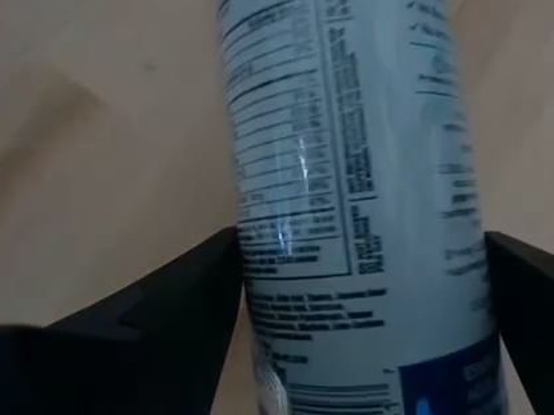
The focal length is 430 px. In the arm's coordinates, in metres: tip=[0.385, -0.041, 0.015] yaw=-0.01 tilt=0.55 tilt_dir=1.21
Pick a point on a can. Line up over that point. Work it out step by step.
Can: pixel (361, 235)
Spot straight below the gripper: (372, 254)
Error right in the image ≈ -0.011 m
Error up in the image ≈ 0.003 m
Image right, in the arm's axes = (cos(yaw), sin(yaw)) = (cos(-0.01), sin(-0.01)) = (1.000, -0.010)
Image up, in the arm's axes = (-sin(yaw), cos(yaw)) = (0.010, 1.000)
Move = error right × image right + error up × image up = -0.011 × (1.000, -0.010) + 0.003 × (0.010, 1.000) = (-0.011, 0.003) m
Target = tip + move = (0.385, -0.041) + (-0.011, 0.003) = (0.374, -0.038) m
Distance to move = √((-0.011)² + 0.003²) = 0.011 m
Already lined up (within 0.02 m)? 0.011 < 0.02, so yes
